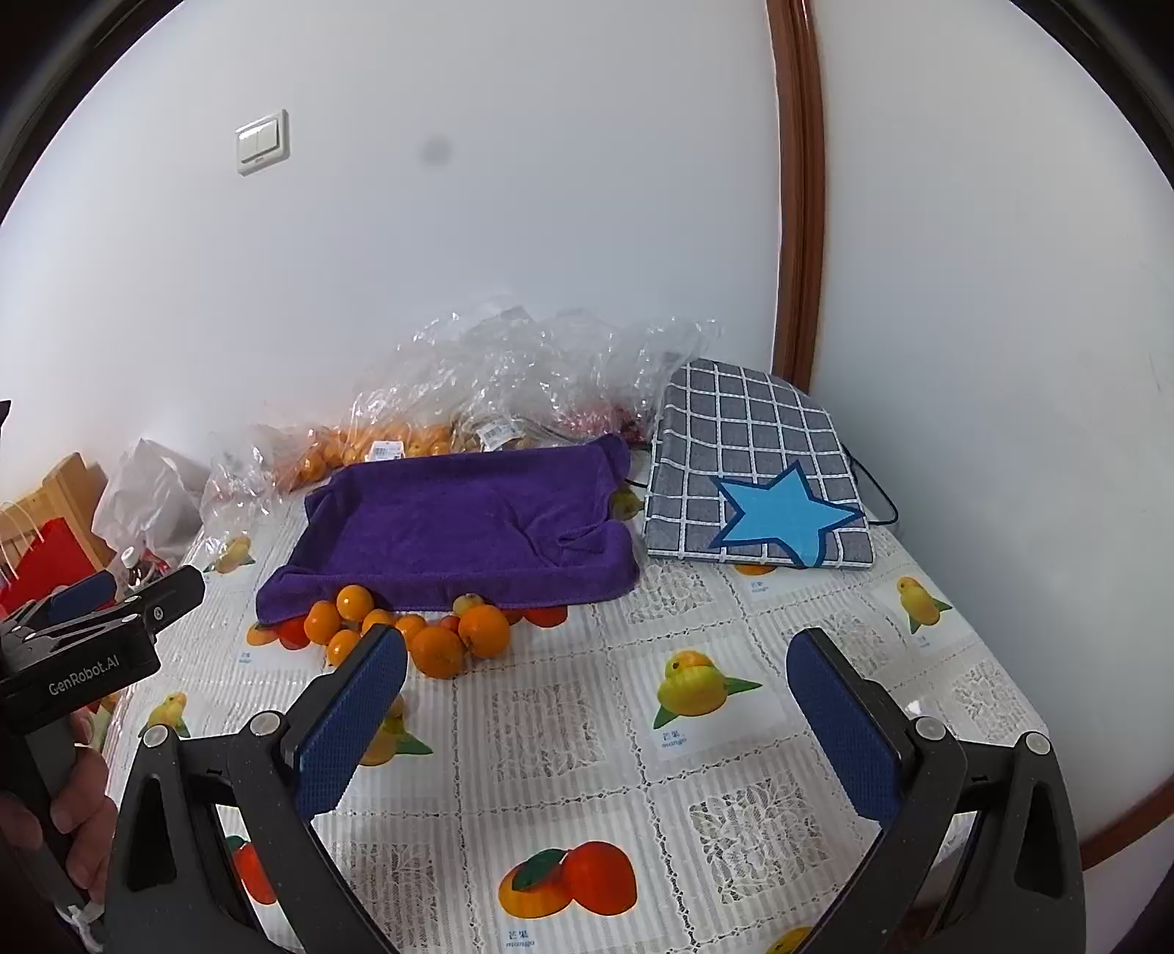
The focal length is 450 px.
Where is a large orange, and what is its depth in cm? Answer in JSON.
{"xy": [483, 627], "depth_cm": 32.5}
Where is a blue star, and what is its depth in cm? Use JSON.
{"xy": [780, 511], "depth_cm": 43.8}
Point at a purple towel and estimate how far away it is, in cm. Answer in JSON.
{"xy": [515, 528], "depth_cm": 45.4}
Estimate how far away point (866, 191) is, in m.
0.43
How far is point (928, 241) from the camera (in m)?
0.37
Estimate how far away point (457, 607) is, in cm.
35.5
